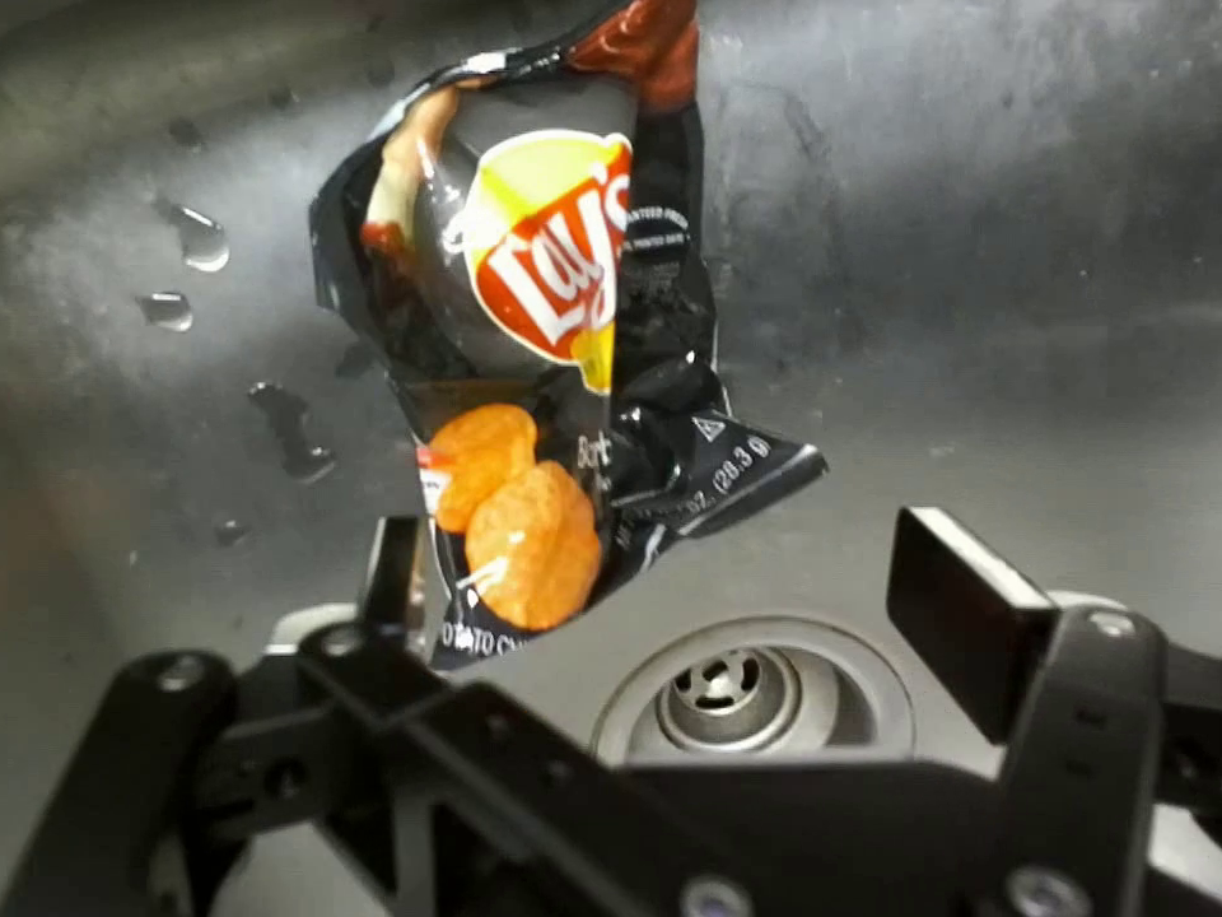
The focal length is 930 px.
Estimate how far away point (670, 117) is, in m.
0.222
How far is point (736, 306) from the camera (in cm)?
26.4
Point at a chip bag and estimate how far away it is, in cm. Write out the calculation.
Location: (507, 259)
Edge pixels: (477, 55), (637, 572)
Size in pixels = √((637 − 477)² + (572 − 55)²) = 541 px
Actual size ≈ 13.4 cm
Distance from the camera = focal length × actual size / size in pixels = 930 × 13.4 / 541 = 23.0 cm
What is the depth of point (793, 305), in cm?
26.4
